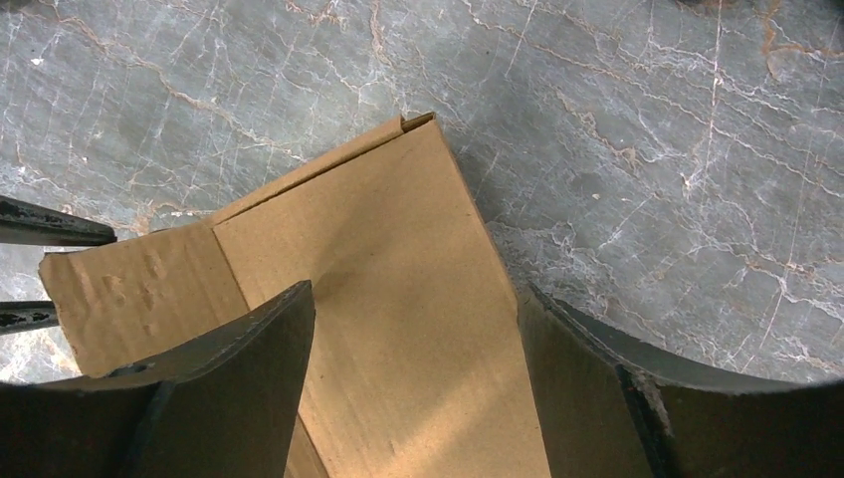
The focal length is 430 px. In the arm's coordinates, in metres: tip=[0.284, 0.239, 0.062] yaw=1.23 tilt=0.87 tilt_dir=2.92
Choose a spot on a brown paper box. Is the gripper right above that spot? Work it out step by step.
Brown paper box: pixel (364, 224)
Going straight down, the gripper lands at: (415, 288)
Error right in the image ≈ -0.018 m
Error up in the image ≈ 0.022 m
Image right, in the arm's axes = (cos(yaw), sin(yaw)) = (cos(1.23), sin(1.23)) = (0.334, 0.942)
Image up, in the arm's axes = (-sin(yaw), cos(yaw)) = (-0.942, 0.334)
Move = error right × image right + error up × image up = -0.018 × (0.334, 0.942) + 0.022 × (-0.942, 0.334) = (-0.027, -0.010) m
New position = tip + move = (0.284, 0.239) + (-0.027, -0.010) = (0.257, 0.229) m
Length of the move = √((-0.027)² + (-0.010)²) = 0.029 m
Lined up (within 0.02 m)? 0.029 ≥ 0.02, so no
